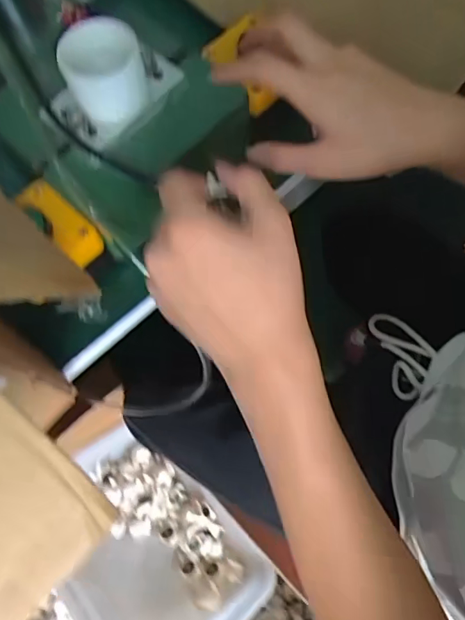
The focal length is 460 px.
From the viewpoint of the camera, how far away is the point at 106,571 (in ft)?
2.390

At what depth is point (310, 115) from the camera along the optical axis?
30.6cm

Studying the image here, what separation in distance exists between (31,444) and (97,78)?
10.35 inches

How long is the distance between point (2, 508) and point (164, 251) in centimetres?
13.4

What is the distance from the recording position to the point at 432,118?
0.294 m

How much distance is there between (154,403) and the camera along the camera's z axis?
60.5 centimetres

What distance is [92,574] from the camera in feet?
2.359

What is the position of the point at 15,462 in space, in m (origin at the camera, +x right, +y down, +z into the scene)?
(-0.083, 0.058, 0.178)

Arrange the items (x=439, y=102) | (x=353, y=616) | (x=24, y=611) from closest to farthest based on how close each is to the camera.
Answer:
(x=24, y=611), (x=353, y=616), (x=439, y=102)

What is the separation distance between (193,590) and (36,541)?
67.2cm

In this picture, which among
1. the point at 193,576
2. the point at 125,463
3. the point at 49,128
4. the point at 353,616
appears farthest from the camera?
the point at 125,463

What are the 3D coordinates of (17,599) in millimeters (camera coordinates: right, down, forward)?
(-80, 107, 173)

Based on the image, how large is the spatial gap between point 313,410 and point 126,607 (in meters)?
0.655

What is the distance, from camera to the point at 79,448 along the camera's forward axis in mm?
769

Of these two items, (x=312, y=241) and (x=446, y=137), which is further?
(x=312, y=241)

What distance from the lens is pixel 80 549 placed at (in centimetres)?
17.9

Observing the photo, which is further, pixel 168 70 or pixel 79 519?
pixel 168 70

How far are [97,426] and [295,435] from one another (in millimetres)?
604

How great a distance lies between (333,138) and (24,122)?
230 mm

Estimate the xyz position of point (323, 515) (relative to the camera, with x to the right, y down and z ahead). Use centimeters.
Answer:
(4.8, 10.8, 24.4)

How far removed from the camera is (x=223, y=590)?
2.424ft

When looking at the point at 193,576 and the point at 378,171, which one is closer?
the point at 378,171

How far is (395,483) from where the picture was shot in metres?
0.428
